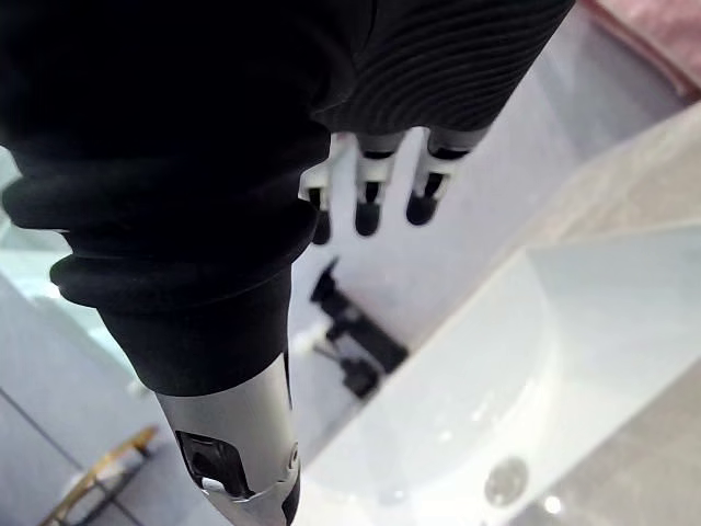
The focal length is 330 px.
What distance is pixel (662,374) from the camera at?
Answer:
8.2 in, roughly.
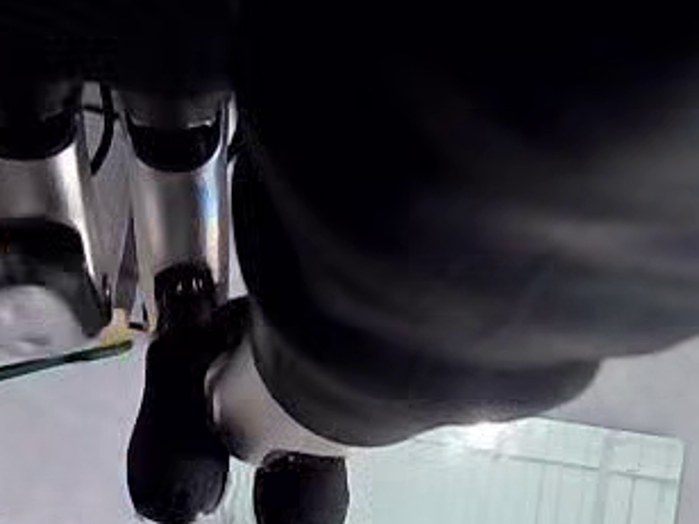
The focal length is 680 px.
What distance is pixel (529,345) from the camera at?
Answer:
2.9 in, roughly.
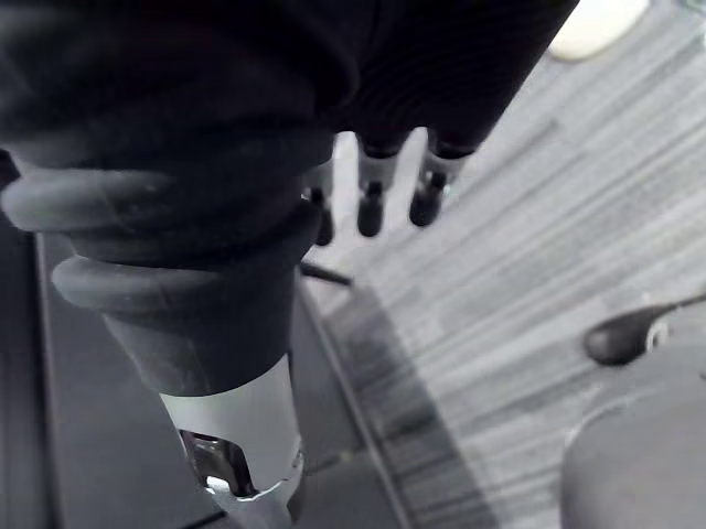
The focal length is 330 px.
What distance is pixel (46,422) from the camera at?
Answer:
8.5 in, roughly.
